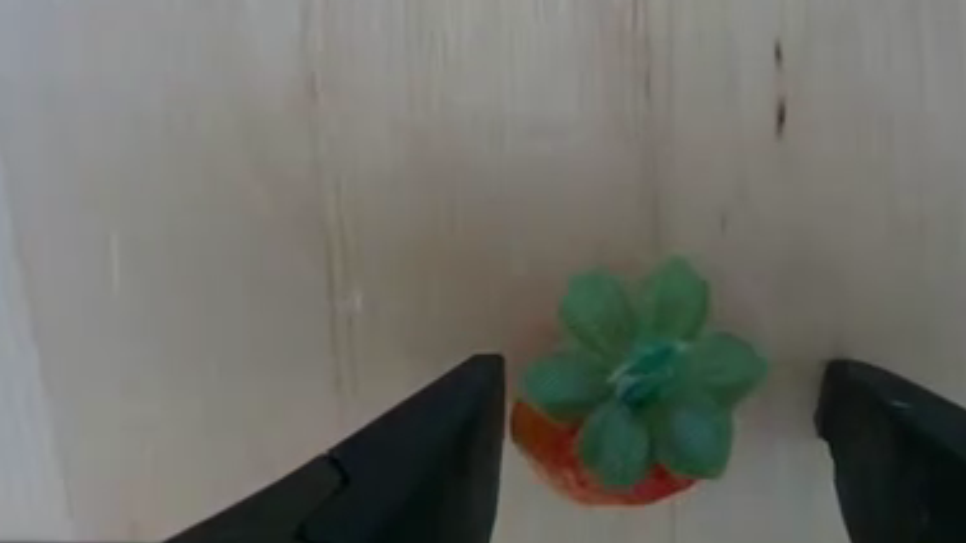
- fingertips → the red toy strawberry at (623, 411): 0.013m
